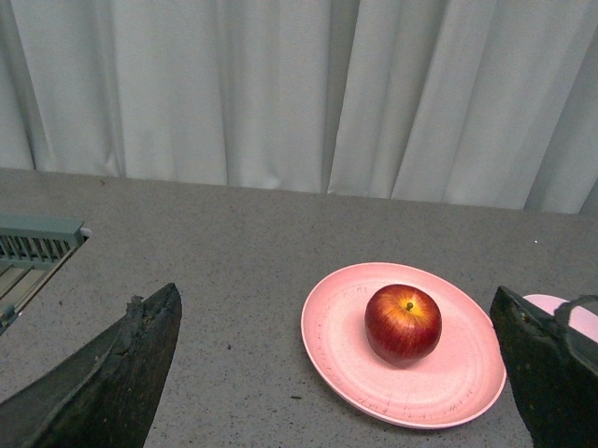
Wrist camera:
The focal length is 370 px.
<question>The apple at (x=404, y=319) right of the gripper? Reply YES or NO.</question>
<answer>YES.</answer>
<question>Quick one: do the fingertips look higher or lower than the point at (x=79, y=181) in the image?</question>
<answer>Lower.</answer>
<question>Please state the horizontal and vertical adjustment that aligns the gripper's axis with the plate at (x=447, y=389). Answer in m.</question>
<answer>Right 0.144 m / down 0.269 m.</answer>
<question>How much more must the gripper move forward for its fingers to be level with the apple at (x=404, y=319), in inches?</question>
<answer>7.7 in.</answer>
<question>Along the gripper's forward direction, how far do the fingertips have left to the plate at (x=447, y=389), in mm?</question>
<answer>170 mm.</answer>
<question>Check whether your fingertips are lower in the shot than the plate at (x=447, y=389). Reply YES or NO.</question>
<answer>NO.</answer>
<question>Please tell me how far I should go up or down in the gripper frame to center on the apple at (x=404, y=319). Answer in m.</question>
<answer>Down 0.196 m.</answer>
